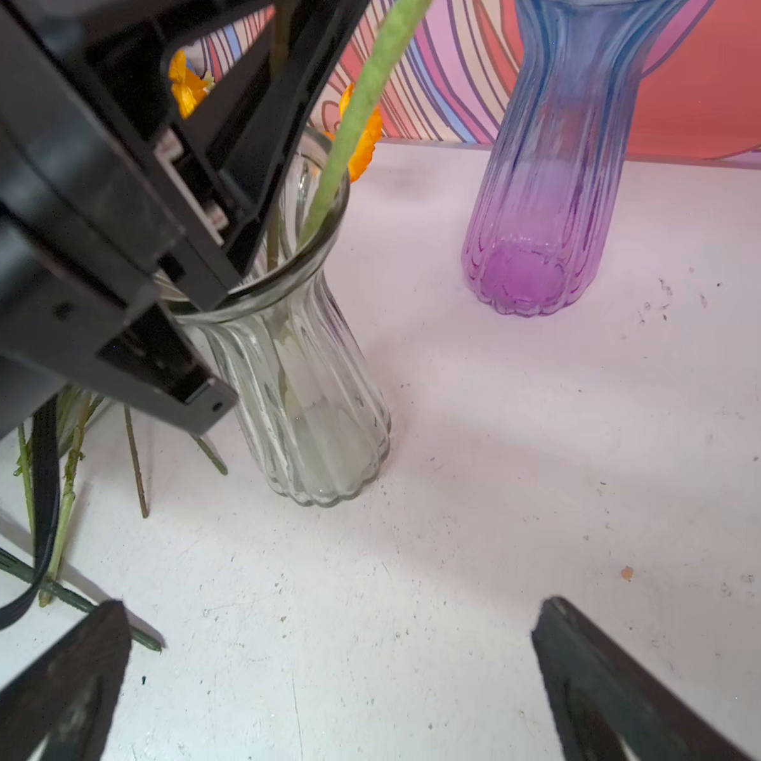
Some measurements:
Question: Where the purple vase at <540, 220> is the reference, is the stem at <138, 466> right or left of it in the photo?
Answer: left

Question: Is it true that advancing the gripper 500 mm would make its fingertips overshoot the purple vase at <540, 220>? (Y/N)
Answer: Y

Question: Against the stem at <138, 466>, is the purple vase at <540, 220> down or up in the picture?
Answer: up

